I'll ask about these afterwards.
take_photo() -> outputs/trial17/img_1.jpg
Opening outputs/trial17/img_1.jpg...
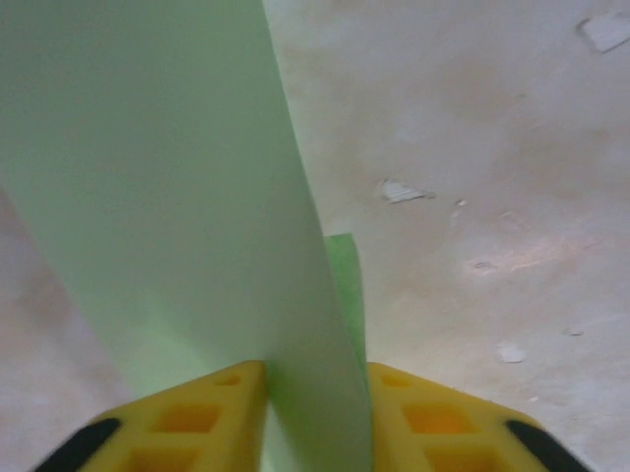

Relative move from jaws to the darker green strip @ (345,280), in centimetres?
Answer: right 0.9 cm / up 1.7 cm / forward 1.8 cm
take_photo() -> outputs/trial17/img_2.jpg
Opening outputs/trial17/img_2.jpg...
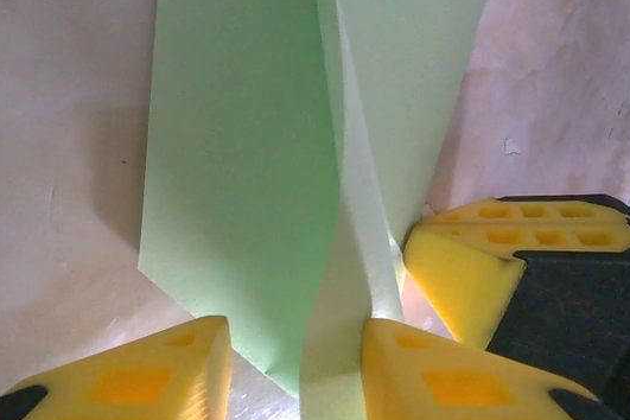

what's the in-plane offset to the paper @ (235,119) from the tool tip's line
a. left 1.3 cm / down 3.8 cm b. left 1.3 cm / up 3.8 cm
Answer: b
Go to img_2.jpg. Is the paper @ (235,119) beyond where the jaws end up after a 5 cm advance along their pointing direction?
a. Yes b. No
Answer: b
